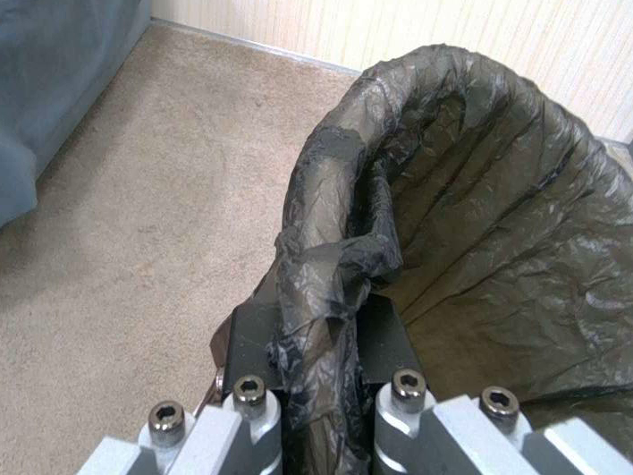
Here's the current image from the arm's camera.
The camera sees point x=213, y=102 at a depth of 891 millimetres.
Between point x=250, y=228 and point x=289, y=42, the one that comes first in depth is point x=250, y=228.
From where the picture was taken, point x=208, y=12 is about 1035 millimetres away.
